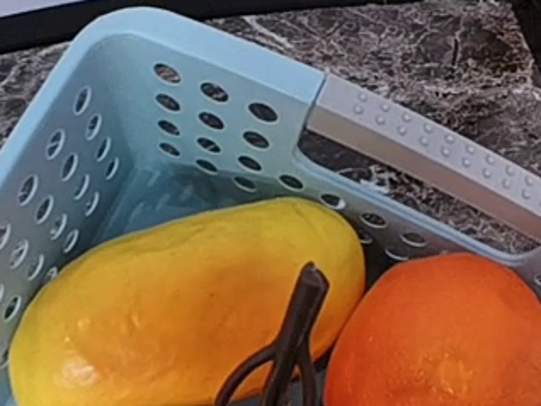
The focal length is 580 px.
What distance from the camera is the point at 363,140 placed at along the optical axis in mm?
154

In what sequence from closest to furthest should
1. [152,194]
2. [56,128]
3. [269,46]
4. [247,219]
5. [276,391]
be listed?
[276,391]
[56,128]
[247,219]
[152,194]
[269,46]

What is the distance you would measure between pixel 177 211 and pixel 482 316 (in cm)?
11.9

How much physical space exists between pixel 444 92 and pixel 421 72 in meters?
0.01

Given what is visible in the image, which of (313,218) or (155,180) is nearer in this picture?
(313,218)

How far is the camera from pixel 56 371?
0.15m

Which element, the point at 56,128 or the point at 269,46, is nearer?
the point at 56,128

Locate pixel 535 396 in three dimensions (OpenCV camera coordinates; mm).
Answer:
(73, 51, 142)

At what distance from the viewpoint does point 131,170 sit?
0.705 ft

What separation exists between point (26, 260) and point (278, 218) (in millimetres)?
76

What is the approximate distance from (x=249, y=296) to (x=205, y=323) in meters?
0.01

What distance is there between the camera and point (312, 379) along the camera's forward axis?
0.12 m

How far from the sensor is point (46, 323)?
15.4cm

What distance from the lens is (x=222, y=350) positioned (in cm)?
15.8

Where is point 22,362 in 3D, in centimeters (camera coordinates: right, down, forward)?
(-7.2, 4.7, 15.6)

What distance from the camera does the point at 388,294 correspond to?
160 mm

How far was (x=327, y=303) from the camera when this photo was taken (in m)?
0.17

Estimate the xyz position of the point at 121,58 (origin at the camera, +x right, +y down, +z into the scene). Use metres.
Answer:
(-0.041, -0.041, 0.157)

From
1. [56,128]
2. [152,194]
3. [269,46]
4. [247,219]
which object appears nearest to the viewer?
[56,128]

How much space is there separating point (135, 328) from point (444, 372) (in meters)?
0.08

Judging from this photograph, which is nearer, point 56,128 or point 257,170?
point 56,128

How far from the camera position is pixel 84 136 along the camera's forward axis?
0.544 ft

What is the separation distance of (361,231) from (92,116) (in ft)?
0.32
